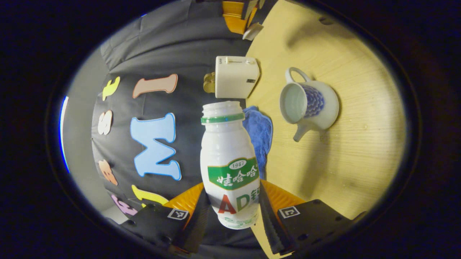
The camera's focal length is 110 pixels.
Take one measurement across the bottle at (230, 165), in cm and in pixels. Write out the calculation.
Actual size ≈ 4.9 cm
Endpoints: (200, 169), (257, 162)
Size in pixels = √((257 − 200)² + (169 − 162)²) = 57 px
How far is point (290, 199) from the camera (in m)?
0.077
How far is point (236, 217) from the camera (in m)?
0.092
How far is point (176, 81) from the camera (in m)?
0.564
